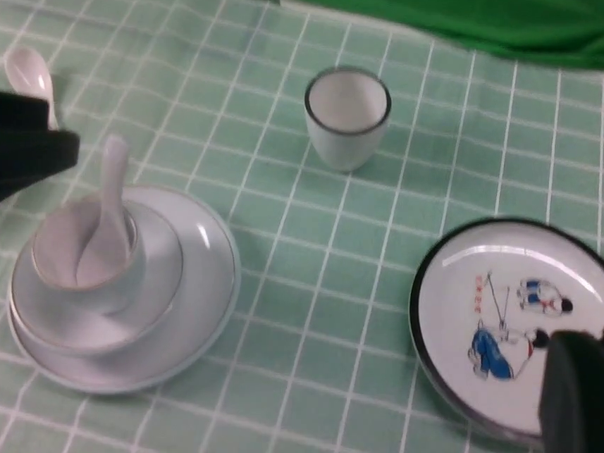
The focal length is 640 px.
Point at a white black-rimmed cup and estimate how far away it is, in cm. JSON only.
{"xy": [347, 94], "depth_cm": 59.0}
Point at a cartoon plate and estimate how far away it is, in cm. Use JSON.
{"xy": [516, 282], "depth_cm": 56.2}
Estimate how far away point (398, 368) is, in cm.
52.0
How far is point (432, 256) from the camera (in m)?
0.548
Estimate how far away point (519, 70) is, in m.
0.708
